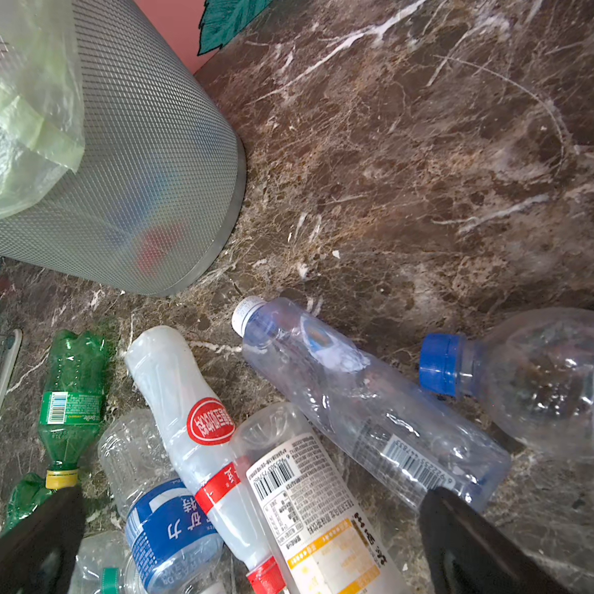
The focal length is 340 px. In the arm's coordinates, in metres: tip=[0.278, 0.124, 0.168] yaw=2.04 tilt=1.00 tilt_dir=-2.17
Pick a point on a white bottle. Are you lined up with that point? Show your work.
White bottle: pixel (342, 567)
Going straight down, the gripper lands at: (371, 479)
Gap right in the picture ≈ -0.017 m
Gap up in the picture ≈ -0.038 m
Picture right, in the arm's axes = (cos(yaw), sin(yaw)) = (cos(2.04), sin(2.04)) = (-0.452, 0.892)
Picture up, in the arm's axes = (-sin(yaw), cos(yaw)) = (-0.892, -0.452)
Move = gap right * picture right + gap up * picture up = -0.017 * (-0.452, 0.892) + (-0.038) * (-0.892, -0.452) = (0.042, 0.002) m
New position = tip + move = (0.278, 0.124) + (0.042, 0.002) = (0.320, 0.126) m
Length of the move = sqrt(0.042^2 + 0.002^2) = 0.042 m
Lined up (within 0.02 m)? 0.042 >= 0.02, so no
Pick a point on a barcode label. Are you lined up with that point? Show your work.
Barcode label: pixel (400, 453)
Going straight down, the gripper lands at: (371, 479)
Gap right in the picture ≈ 0.018 m
Gap up in the picture ≈ 0.012 m
Picture right, in the arm's axes = (cos(yaw), sin(yaw)) = (cos(2.04), sin(2.04)) = (-0.452, 0.892)
Picture up, in the arm's axes = (-sin(yaw), cos(yaw)) = (-0.892, -0.452)
Move = gap right * picture right + gap up * picture up = 0.018 * (-0.452, 0.892) + 0.012 * (-0.892, -0.452) = (-0.019, 0.011) m
New position = tip + move = (0.278, 0.124) + (-0.019, 0.011) = (0.259, 0.135) m
Length of the move = sqrt((-0.019)^2 + 0.011^2) = 0.022 m
Lined up (within 0.02 m)? 0.022 >= 0.02, so no
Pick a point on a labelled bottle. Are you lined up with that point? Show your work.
Labelled bottle: pixel (591, 384)
Going straight down, the gripper lands at: (371, 479)
Gap right in the picture ≈ 0.093 m
Gap up in the picture ≈ 0.036 m
Picture right, in the arm's axes = (cos(yaw), sin(yaw)) = (cos(2.04), sin(2.04)) = (-0.452, 0.892)
Picture up, in the arm's axes = (-sin(yaw), cos(yaw)) = (-0.892, -0.452)
Move = gap right * picture right + gap up * picture up = 0.093 * (-0.452, 0.892) + 0.036 * (-0.892, -0.452) = (-0.074, 0.067) m
New position = tip + move = (0.278, 0.124) + (-0.074, 0.067) = (0.204, 0.191) m
Length of the move = sqrt((-0.074)^2 + 0.067^2) = 0.100 m
Lined up (within 0.02 m)? 0.100 >= 0.02, so no
